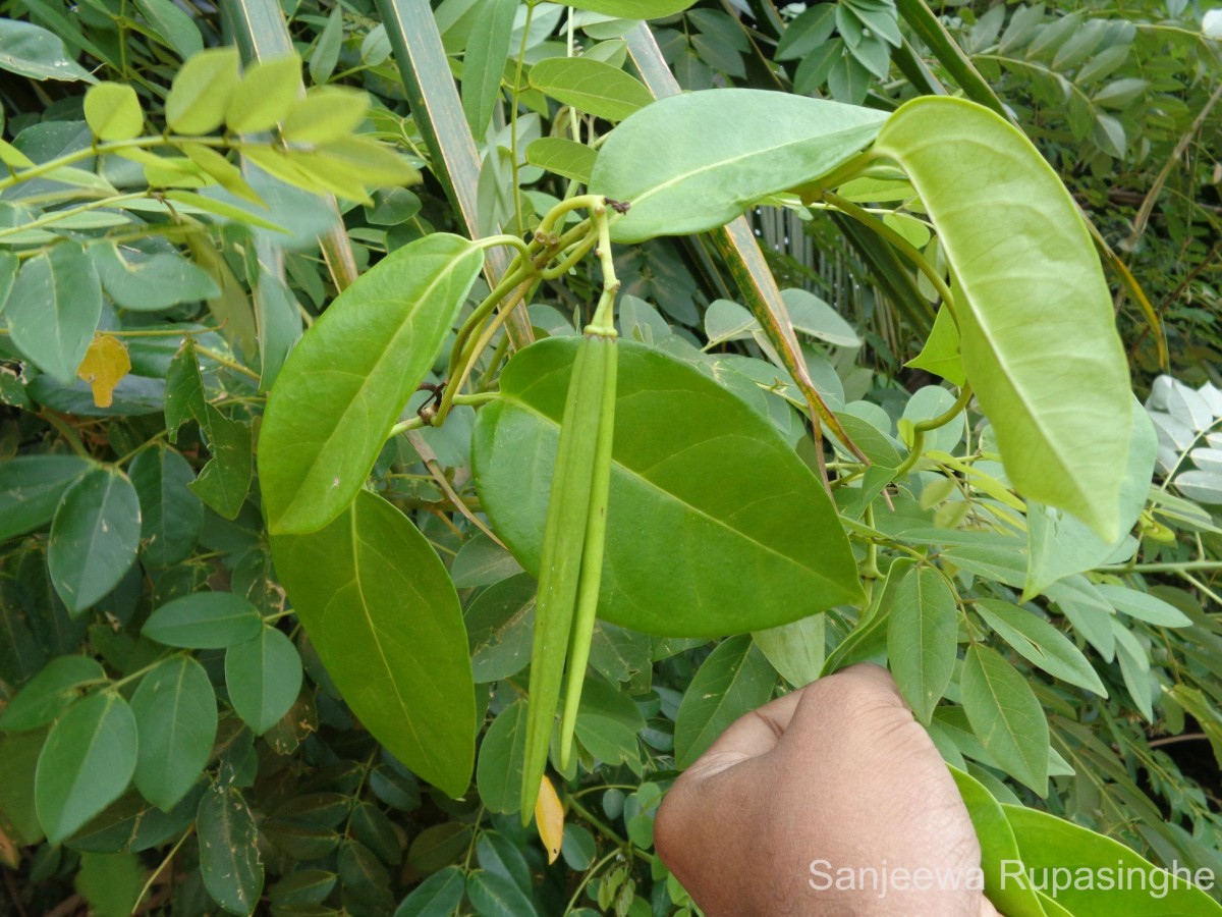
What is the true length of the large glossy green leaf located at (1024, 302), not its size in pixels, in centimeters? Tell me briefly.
Roughly 11.9 cm at its longest.
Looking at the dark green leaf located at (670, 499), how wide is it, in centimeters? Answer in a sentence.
It measures about 8.5 cm.
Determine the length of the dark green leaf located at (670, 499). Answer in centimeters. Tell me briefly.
Around 13.7 cm, longest side.
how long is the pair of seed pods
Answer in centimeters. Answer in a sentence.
It's about 13.5 cm long.
